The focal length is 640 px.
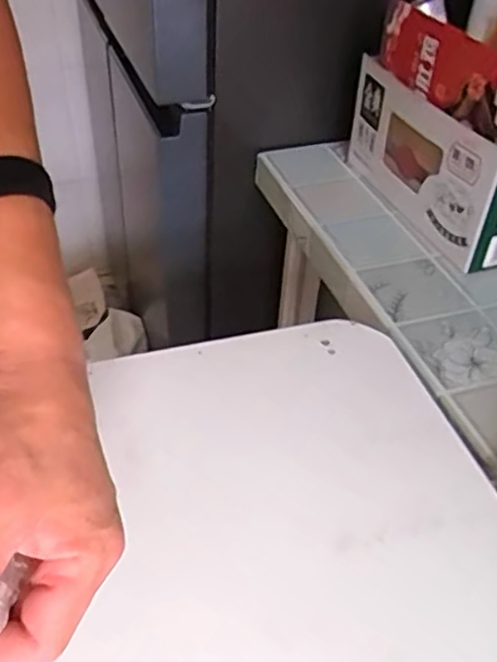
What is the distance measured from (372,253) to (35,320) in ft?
2.03

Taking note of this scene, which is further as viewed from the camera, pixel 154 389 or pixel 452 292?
pixel 452 292

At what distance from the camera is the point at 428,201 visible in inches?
29.27

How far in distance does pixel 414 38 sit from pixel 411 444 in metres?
0.43

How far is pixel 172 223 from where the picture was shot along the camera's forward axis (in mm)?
985

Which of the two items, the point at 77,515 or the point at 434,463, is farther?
the point at 434,463

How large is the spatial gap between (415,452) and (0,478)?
1.236ft

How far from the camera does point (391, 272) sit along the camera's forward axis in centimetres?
73.0

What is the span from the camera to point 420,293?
0.70m

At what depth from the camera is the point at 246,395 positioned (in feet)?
1.91

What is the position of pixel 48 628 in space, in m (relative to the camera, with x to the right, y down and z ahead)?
(-0.086, 0.128, 0.263)

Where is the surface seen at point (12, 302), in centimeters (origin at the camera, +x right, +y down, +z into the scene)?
(-10.6, -1.2, 28.4)

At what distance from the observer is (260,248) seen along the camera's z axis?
1.01 meters

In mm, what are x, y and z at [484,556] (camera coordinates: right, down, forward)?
(169, 163, 467)

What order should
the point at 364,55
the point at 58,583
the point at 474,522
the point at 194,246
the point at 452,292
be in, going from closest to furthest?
the point at 58,583
the point at 474,522
the point at 452,292
the point at 364,55
the point at 194,246

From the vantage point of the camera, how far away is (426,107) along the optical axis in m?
0.71

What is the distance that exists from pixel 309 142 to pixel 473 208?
1.110ft

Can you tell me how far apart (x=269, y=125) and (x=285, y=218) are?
286mm

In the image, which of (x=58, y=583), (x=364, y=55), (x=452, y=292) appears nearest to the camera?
(x=58, y=583)

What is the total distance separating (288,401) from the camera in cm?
58.0

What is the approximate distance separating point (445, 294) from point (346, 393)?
192mm

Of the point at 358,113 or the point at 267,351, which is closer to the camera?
the point at 267,351

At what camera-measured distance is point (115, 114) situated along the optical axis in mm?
1195
